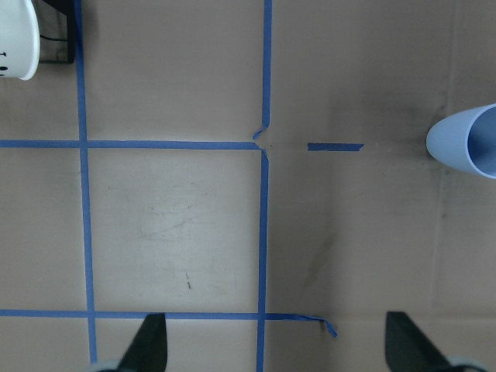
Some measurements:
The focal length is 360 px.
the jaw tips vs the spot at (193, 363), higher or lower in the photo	higher
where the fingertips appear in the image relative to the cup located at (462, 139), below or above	below
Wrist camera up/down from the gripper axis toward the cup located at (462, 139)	up
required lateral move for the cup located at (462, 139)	right
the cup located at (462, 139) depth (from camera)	37.2 cm
